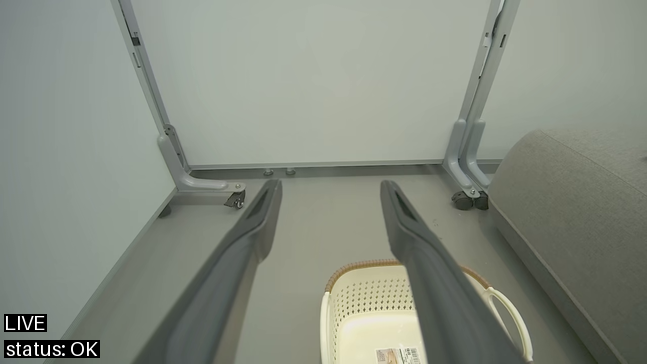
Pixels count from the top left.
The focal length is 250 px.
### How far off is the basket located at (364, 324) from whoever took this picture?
about 50.8 centimetres

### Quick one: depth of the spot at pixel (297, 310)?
about 54.7 centimetres

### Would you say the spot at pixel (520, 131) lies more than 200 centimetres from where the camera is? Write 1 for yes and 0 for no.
0

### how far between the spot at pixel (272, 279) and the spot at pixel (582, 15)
about 112.3 centimetres

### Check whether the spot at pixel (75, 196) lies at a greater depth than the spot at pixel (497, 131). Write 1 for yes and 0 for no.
0

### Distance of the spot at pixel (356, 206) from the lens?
about 81.6 centimetres

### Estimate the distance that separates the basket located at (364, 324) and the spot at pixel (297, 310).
about 14.8 centimetres

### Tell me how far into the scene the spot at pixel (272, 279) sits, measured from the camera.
about 60.6 centimetres

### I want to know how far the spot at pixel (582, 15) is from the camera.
about 65.6 centimetres

